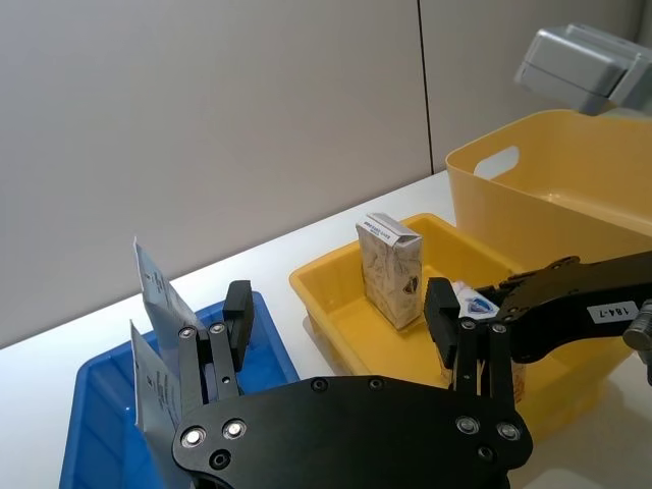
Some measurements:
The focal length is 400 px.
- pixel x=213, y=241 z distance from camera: 23 inches
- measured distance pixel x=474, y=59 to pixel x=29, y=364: 29 inches
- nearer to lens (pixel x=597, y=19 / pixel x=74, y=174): Pixel x=74, y=174
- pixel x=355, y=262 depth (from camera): 17 inches
